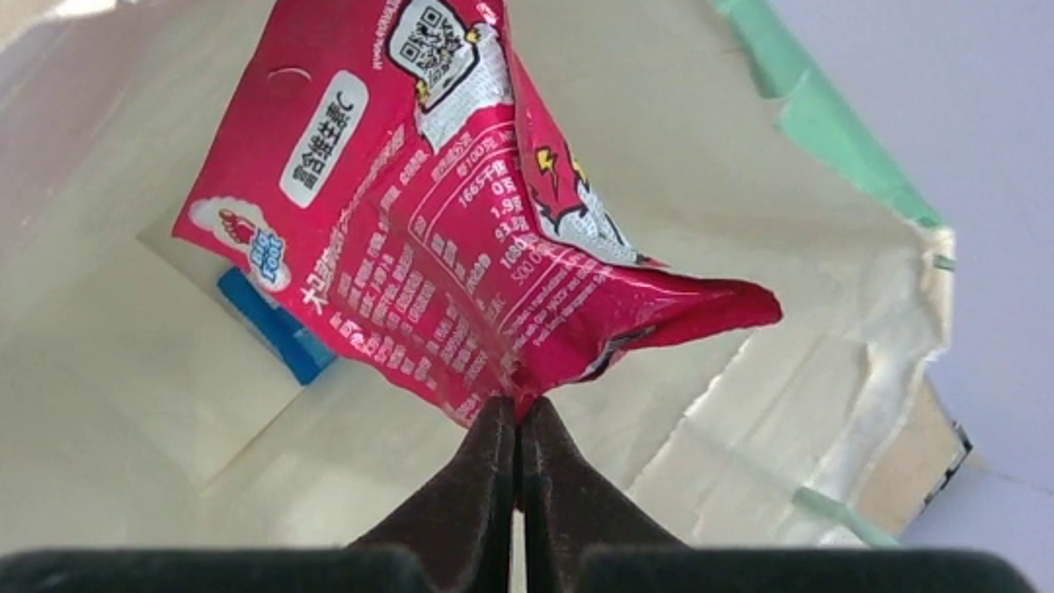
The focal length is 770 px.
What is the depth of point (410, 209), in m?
0.138
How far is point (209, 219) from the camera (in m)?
0.156
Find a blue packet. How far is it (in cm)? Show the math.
Pixel: (262, 316)
Edges: (224, 275), (321, 371)
Size in pixels = √((321 - 224)² + (371 - 275)²) = 136 px
Actual size ≈ 6.2 cm
Depth = focal length · actual size / size in pixels = 770 · 6.2 / 136 = 35.1 cm
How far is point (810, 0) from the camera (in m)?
0.425
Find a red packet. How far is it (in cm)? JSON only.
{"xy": [391, 180], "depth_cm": 13.8}
